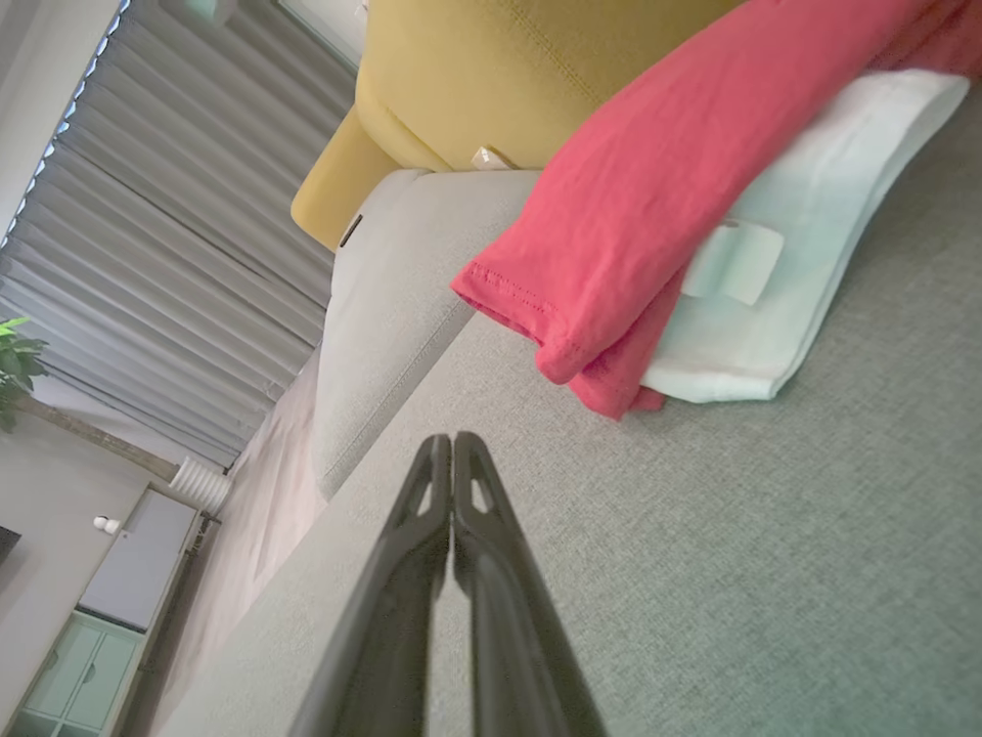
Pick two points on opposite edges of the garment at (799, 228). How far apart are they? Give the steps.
Actual size: about 4.0 cm
Edge pixels: (743, 194), (848, 258)
Size in pixels = sqrt((848 - 743)^2 + (258 - 194)^2) = 123 px
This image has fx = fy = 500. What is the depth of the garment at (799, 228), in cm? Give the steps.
Distance = focal length * actual size / size in pixels = 500 * 4.0 / 123 = 16.3 cm
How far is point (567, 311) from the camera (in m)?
0.205
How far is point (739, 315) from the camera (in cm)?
17.8
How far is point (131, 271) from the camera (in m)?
3.514
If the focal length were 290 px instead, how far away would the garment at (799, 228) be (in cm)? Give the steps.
Distance = focal length * actual size / size in pixels = 290 * 4.0 / 123 = 9.4 cm
